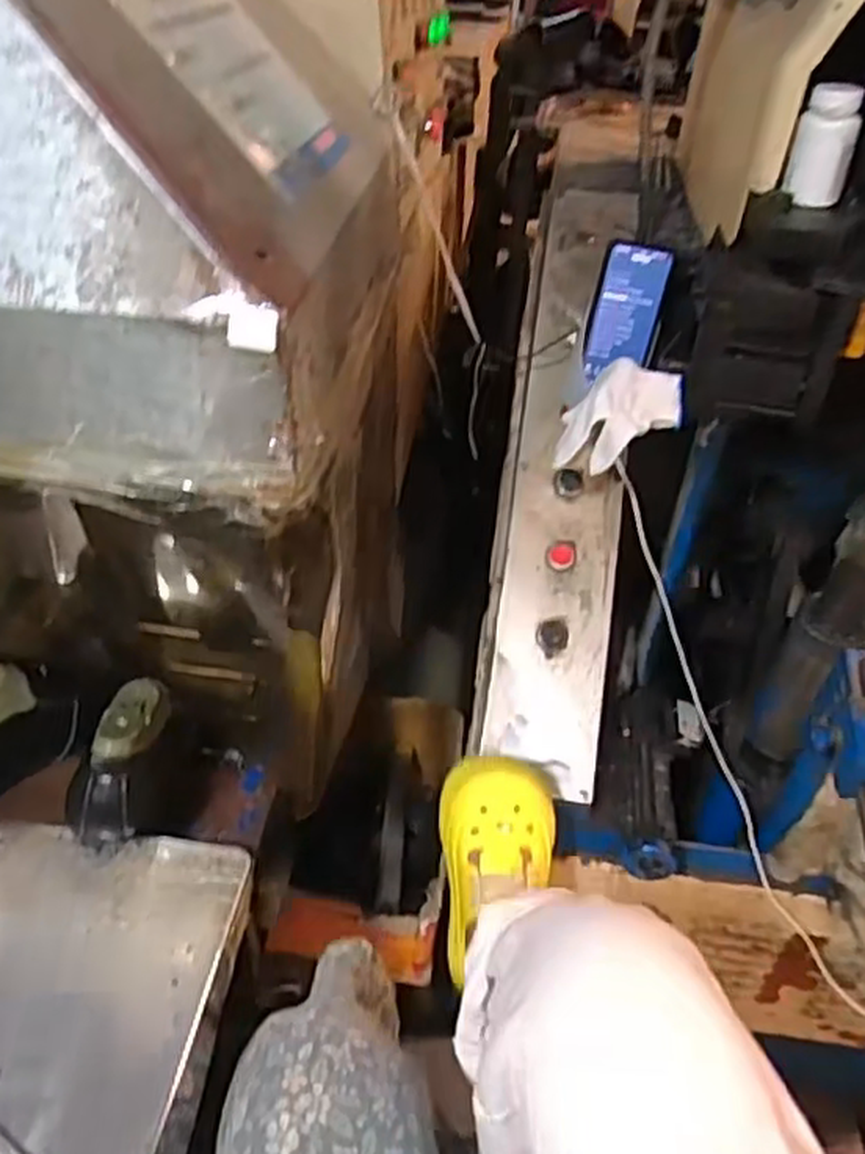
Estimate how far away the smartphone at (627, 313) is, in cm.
94.9
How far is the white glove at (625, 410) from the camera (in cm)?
84.2
